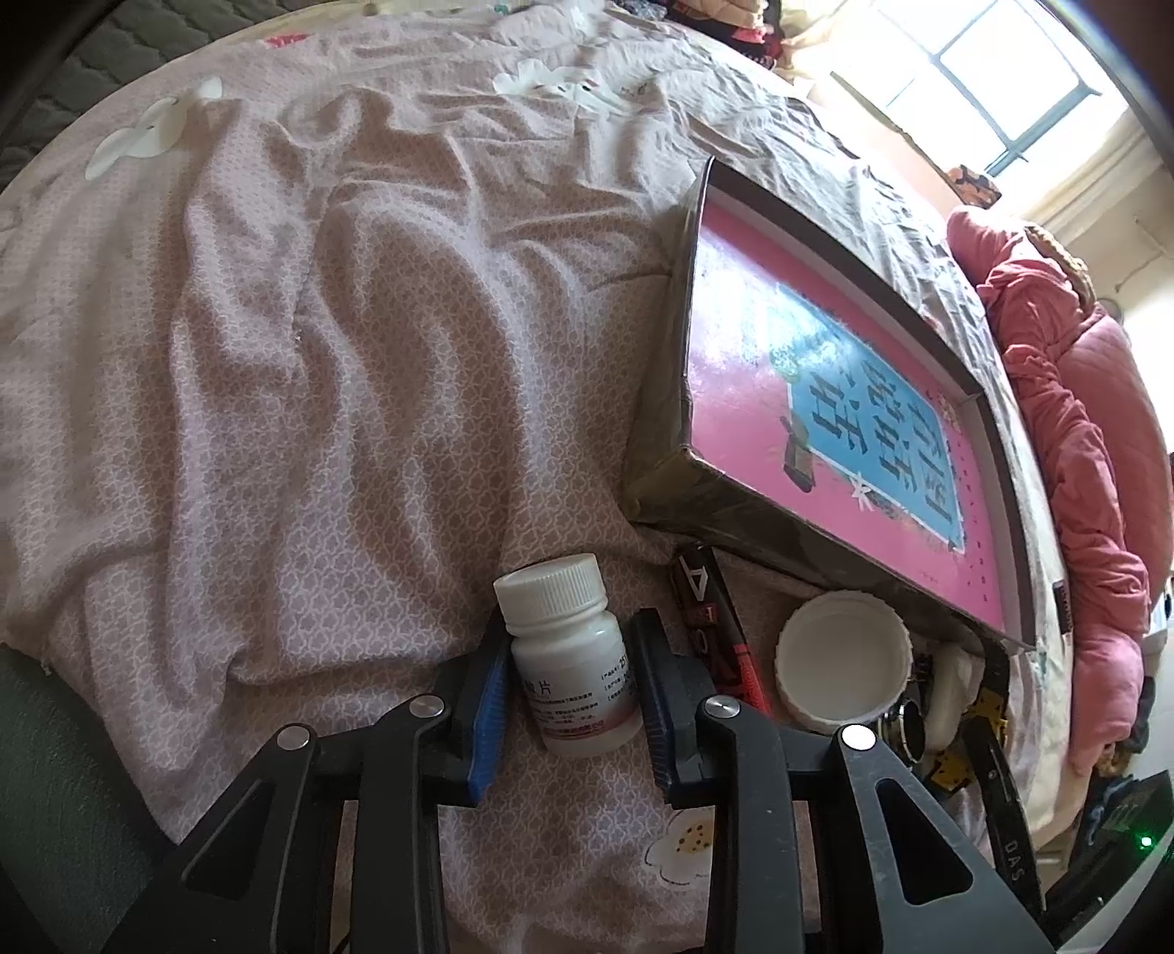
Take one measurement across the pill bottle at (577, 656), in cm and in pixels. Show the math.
Actual size ≈ 2.4 cm
Edge pixels: (519, 673), (623, 643)
Apparent size = sqrt((623 - 519)^2 + (673 - 643)^2) = 108 px
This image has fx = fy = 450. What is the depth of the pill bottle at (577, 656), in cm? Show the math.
Depth = focal length * actual size / apparent size = 450 * 2.4 / 108 = 10.0 cm
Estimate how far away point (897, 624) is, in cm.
12.5
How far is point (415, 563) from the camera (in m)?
0.104
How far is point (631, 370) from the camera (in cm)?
15.3
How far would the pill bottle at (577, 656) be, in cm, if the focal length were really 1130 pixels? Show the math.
Depth = focal length * actual size / apparent size = 1130 * 2.4 / 108 = 25.1 cm
